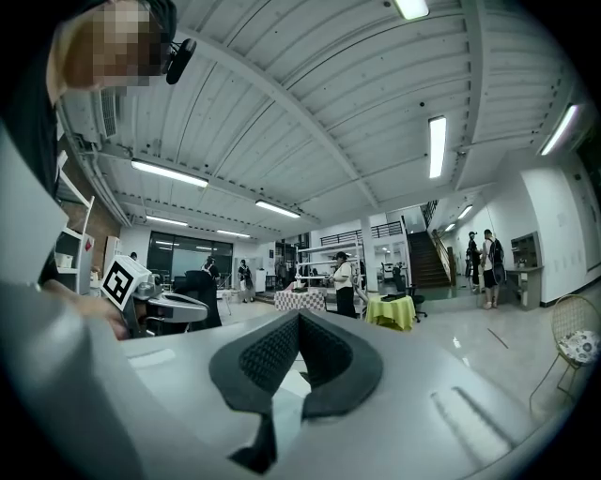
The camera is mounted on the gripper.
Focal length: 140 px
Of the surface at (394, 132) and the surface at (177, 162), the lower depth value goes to the surface at (394, 132).
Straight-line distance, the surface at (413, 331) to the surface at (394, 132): 10.3 feet.
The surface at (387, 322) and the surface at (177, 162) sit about 14.2 feet from each other.
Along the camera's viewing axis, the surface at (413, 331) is 5.8 feet out.
